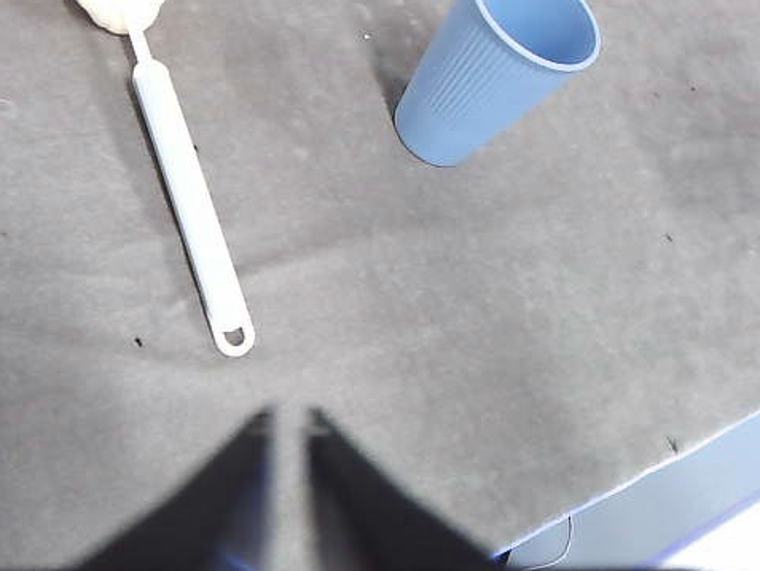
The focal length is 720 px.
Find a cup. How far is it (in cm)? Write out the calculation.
Location: (488, 48)
Opposite edges: (435, 35), (546, 96)
Span in the image = √((546 - 435)² + (96 - 35)²) = 127 px
Physical span ≈ 7.0 cm
Distance from the camera = focal length × physical span / span in the image = 720 × 7.0 / 127 = 39.7 cm
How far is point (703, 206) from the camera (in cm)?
54.6
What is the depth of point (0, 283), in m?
0.32
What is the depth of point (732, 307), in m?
0.51
